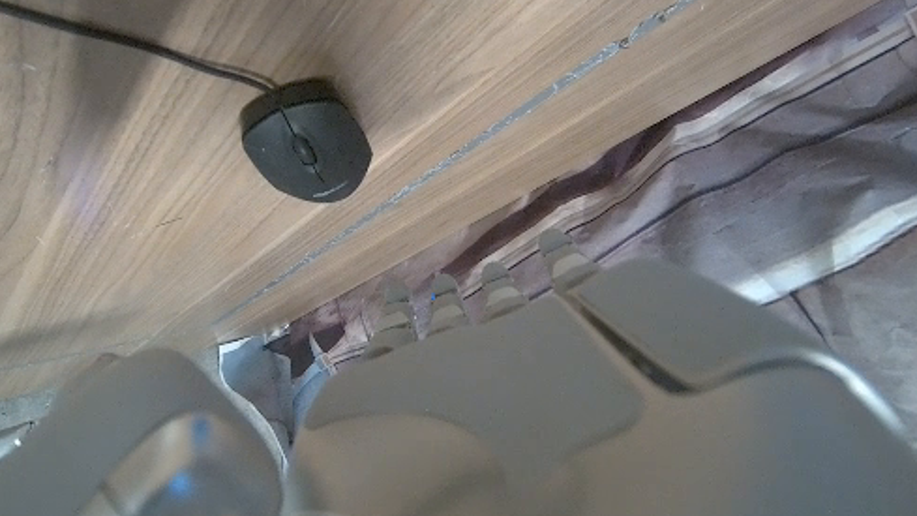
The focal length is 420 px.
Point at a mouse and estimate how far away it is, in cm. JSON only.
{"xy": [306, 143], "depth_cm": 20.6}
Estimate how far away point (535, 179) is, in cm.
53.7
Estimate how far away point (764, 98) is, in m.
0.452
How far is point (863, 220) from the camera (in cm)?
39.1
